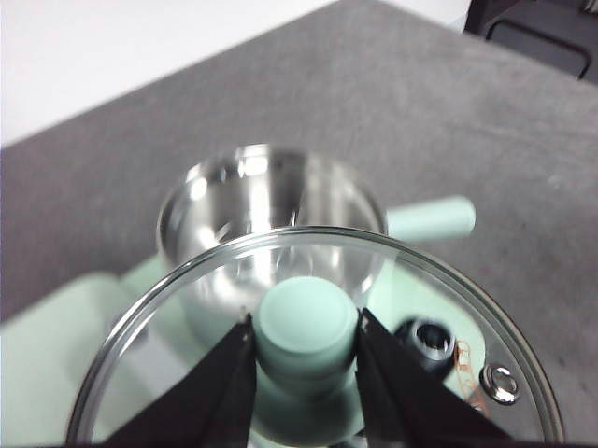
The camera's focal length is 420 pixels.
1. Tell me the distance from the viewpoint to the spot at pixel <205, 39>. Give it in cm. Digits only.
67.1
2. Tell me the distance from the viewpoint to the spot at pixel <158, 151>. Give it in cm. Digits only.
53.4
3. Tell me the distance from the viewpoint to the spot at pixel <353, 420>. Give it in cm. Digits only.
11.7
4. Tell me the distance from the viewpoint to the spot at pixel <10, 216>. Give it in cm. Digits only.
45.6
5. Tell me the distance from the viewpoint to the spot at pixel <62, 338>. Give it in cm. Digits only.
28.6
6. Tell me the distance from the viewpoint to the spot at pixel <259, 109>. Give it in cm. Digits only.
60.4
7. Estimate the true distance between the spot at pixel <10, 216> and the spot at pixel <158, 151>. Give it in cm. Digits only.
17.3
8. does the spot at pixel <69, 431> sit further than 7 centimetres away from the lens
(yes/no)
Yes
